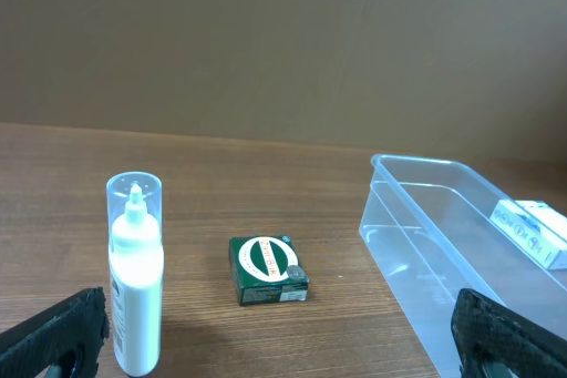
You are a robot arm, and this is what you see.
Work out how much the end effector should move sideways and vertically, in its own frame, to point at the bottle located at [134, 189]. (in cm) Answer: left: 8.5 centimetres / down: 2.3 centimetres
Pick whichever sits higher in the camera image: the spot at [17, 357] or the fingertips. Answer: the fingertips
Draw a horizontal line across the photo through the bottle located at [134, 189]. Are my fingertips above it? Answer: no
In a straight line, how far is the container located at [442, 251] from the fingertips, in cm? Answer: 22.2 centimetres
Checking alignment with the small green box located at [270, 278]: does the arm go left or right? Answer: left
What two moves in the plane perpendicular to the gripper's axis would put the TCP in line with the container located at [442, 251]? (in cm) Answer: right: 12.4 centimetres / down: 10.0 centimetres
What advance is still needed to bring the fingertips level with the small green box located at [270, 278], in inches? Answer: 6.9 inches
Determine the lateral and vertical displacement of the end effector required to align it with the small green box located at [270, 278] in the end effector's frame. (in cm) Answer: left: 1.1 centimetres / down: 14.6 centimetres
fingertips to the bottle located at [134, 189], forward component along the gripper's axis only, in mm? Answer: 110 millimetres
